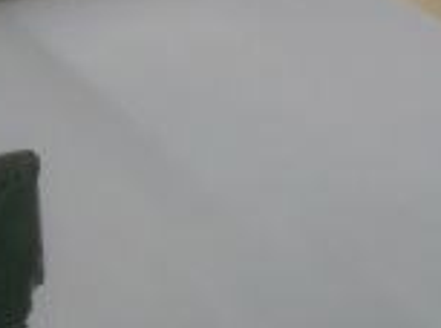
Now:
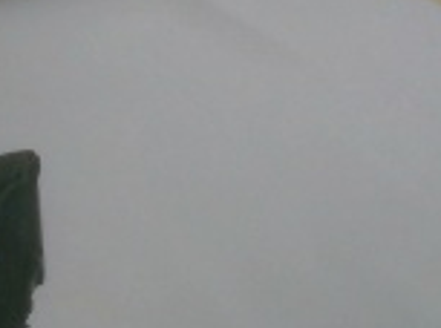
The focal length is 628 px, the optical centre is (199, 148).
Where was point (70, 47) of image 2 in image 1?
[66, 56]
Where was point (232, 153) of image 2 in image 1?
[226, 162]
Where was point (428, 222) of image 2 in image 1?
[418, 230]
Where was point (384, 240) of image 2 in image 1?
[376, 247]
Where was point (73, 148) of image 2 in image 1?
[69, 156]
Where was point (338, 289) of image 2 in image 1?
[330, 295]
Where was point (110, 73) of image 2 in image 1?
[106, 81]
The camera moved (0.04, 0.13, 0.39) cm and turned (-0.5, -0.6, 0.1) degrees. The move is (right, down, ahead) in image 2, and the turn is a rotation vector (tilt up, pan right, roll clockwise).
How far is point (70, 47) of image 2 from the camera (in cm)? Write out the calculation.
Match in image 1: (66, 56)
Lens distortion: small
With the camera's turn undone = (66, 56) rotated by (0.5, 0.6, -0.1) degrees = (73, 51)
Disparity in y = 51 - 47 = 4 px, too small to triangulate
Depth ≈ 35.6 cm
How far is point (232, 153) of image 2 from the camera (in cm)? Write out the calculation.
Match in image 1: (226, 162)
Lens distortion: small
With the camera's turn undone = (226, 162) rotated by (0.5, 0.6, -0.1) degrees = (233, 156)
Disparity in y = 156 - 153 = 3 px, too small to triangulate
Depth ≈ 29.8 cm
